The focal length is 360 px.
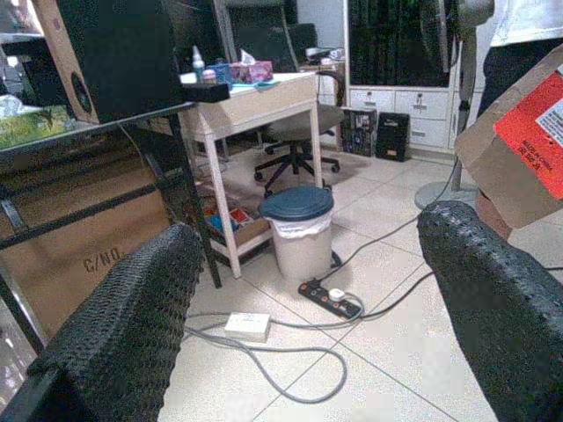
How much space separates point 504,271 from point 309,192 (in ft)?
4.19

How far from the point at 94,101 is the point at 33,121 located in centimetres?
14.8

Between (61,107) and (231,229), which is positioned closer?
(61,107)

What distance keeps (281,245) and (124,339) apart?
125.1 cm

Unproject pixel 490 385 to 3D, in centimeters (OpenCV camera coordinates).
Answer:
(4.3, 3.7, 7.5)

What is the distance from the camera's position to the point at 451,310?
8.9 cm

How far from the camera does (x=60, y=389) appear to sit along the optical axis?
0.06m

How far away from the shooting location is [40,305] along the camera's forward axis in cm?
112.7

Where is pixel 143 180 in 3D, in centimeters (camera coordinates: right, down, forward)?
(-46.9, -9.9, 119.7)

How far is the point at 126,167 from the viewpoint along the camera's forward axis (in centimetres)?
115.9

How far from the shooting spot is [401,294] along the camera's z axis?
4.112ft

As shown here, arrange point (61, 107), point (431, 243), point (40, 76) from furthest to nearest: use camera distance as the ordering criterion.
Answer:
1. point (40, 76)
2. point (61, 107)
3. point (431, 243)

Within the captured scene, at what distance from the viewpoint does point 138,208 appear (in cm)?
123.8

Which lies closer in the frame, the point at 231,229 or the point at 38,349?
the point at 38,349

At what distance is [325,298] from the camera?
1.24 metres

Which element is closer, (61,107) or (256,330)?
(61,107)

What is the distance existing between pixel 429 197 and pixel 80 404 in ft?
6.11

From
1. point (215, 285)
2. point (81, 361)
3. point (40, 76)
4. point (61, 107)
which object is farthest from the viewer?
point (215, 285)

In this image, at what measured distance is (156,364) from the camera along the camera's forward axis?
72 millimetres

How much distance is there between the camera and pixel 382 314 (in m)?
1.19

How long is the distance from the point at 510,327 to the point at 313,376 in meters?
1.05

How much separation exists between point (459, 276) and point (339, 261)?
137.7 centimetres

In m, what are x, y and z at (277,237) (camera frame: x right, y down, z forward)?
(-0.025, 0.099, 1.298)
